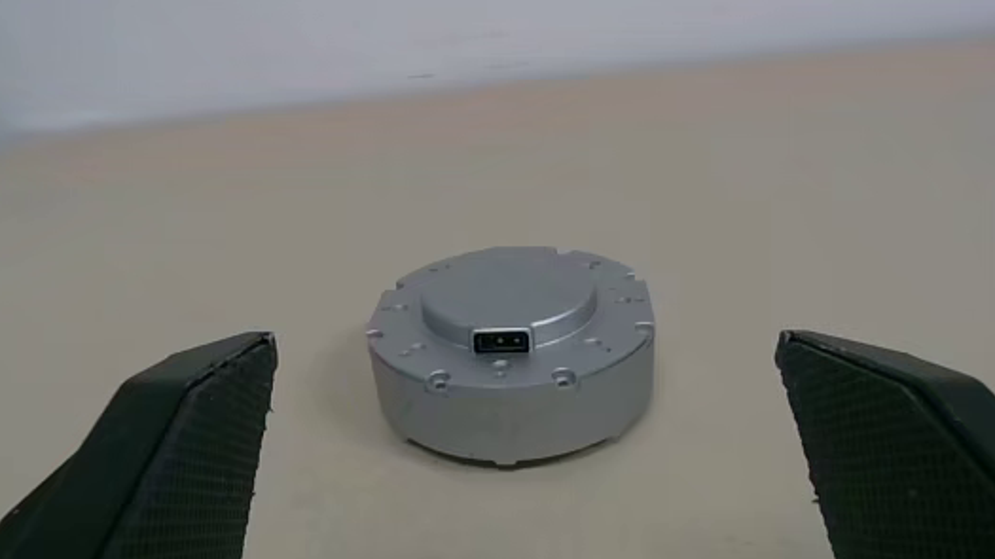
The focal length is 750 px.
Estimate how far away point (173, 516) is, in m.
0.068
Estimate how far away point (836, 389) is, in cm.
8.7
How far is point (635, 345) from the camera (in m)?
0.208
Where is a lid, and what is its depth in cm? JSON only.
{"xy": [503, 300], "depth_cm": 22.0}
